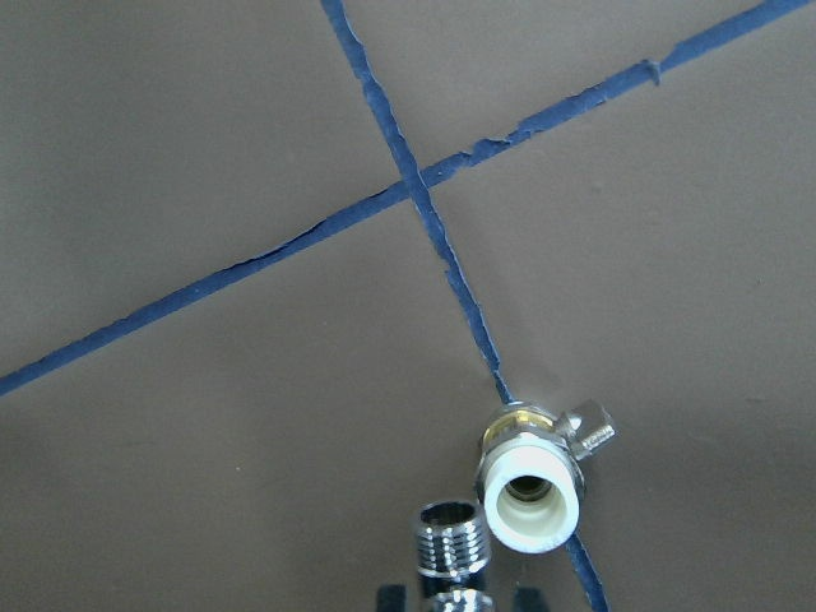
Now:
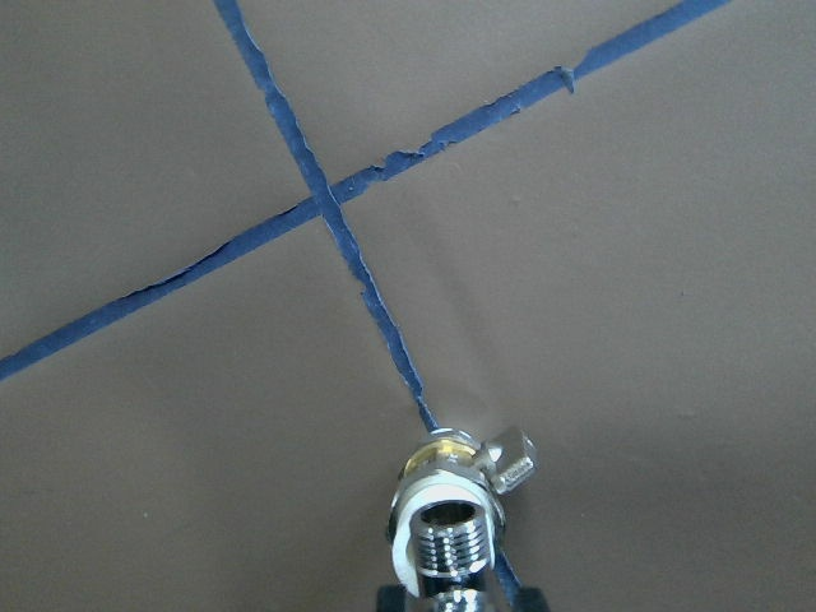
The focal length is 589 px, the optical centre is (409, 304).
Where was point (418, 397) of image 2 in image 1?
[495, 371]
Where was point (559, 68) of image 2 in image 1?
[645, 61]
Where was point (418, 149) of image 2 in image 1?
[505, 137]
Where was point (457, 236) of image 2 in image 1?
[539, 220]
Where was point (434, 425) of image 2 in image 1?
[509, 397]
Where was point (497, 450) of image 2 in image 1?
[577, 420]
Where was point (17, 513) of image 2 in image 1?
[122, 462]
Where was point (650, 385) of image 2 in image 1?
[723, 369]
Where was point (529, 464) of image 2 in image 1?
[611, 432]
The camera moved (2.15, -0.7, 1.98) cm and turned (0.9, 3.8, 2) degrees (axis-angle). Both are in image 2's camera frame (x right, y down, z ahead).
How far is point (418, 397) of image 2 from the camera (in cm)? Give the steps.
In image 1: (495, 371)
Lens distortion: small
With the camera's turn undone = (495, 371) rotated by (-0.9, -3.8, -2) degrees = (458, 377)
Disparity in x = 458 - 418 = 40 px
Pixels from centre = 458 - 409 = 49 px
Depth = (focal length * move right - pixels from centre * move ahead) / disparity = (589 * 2.15 - 49 * 1.98) / 40 = (1266.35 - 97.02) / 40 = 1169.33 / 40 = 29.2 cm
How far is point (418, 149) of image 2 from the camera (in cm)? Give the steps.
In image 1: (505, 137)
Lens distortion: small
With the camera's turn undone = (505, 137) rotated by (-0.9, -3.8, -2) degrees = (459, 146)
Disparity in x = 459 - 418 = 41 px
Pixels from centre = 459 - 409 = 50 px
Depth = (focal length * move right - pixels from centre * move ahead) / disparity = (589 * 2.15 - 50 * 1.98) / 41 = (1266.35 - 99) / 41 = 1167.35 / 41 = 28.5 cm
